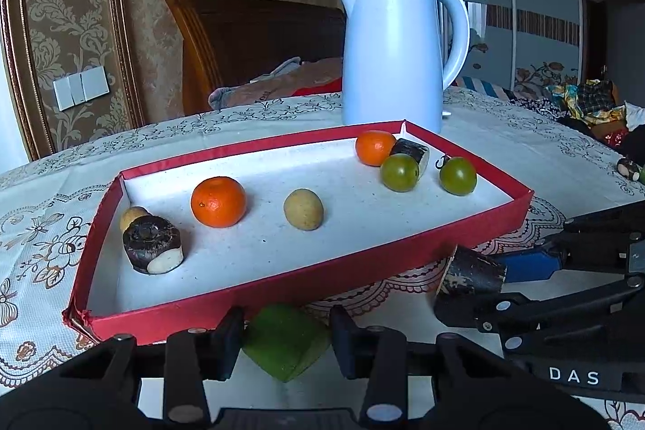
### Which has more distance from the camera: the wedge-shaped green fruit at pixel (x=285, y=346) or the white electric kettle at pixel (x=398, y=51)?
white electric kettle

### How wide is the tan fruit at pixel (x=304, y=209), so I know how far to open the claw in cm? Just the number.
2.8

### I'd like to know the distance between the red tray at pixel (x=312, y=285) and the wooden chair at pixel (x=253, y=51). Use cm. Just the number.
138.7

